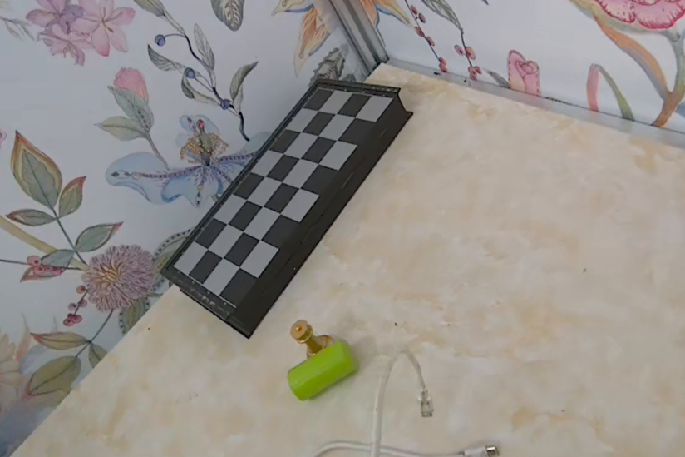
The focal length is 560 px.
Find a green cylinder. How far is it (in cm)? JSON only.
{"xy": [327, 367], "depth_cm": 48.8}
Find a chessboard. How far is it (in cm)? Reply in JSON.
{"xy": [244, 253], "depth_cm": 61.5}
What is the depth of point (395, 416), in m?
0.460
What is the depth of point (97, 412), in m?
0.635
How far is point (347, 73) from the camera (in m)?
0.829
